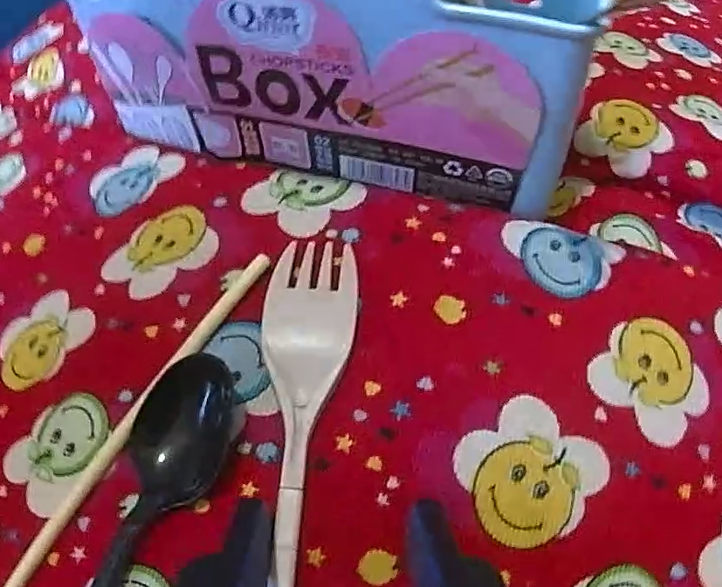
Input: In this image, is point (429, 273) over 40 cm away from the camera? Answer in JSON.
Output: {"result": false}
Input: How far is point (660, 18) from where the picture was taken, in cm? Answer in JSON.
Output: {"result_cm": 25.7}
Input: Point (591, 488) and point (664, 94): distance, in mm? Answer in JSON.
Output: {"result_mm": 186}
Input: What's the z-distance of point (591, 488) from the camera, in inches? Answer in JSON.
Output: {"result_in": 4.7}
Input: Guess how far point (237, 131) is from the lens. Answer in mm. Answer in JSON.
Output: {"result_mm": 188}
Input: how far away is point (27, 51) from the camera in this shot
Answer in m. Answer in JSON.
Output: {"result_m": 0.285}
